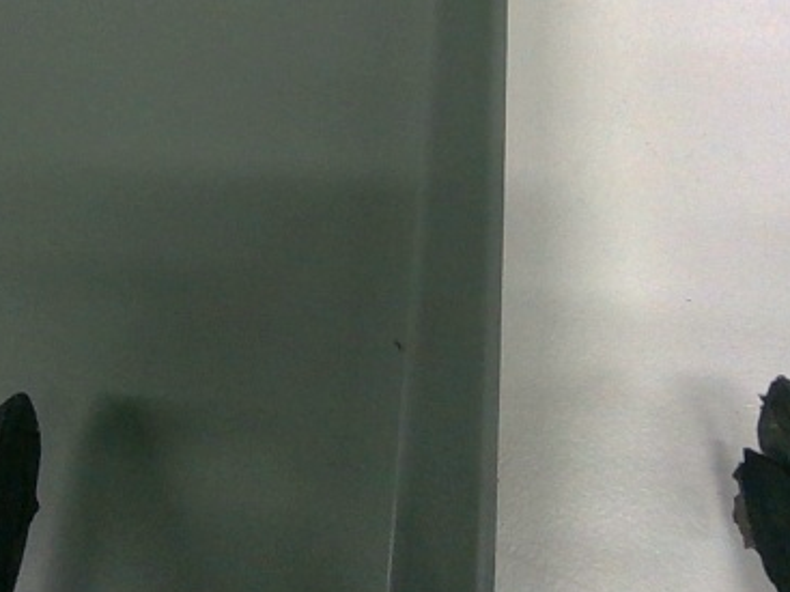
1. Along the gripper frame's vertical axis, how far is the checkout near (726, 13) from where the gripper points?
Move the gripper 31 millimetres up.
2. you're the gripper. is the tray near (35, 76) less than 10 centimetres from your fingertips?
yep
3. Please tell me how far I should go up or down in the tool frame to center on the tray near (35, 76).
It's 23 millimetres up.
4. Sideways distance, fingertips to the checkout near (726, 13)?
Around 55 millimetres right.
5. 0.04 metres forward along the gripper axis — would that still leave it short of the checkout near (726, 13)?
yep
